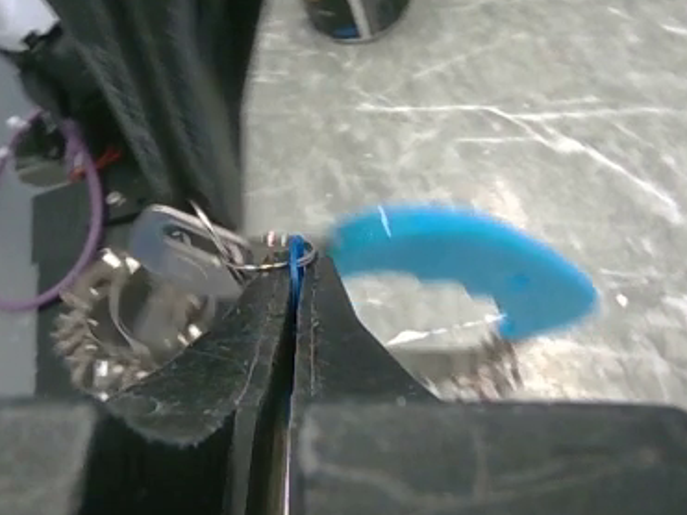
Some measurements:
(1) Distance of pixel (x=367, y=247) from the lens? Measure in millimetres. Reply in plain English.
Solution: About 156mm.
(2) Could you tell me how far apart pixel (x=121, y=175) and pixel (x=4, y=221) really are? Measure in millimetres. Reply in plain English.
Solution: It's about 110mm.
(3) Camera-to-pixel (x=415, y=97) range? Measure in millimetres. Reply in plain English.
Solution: It's 576mm away.
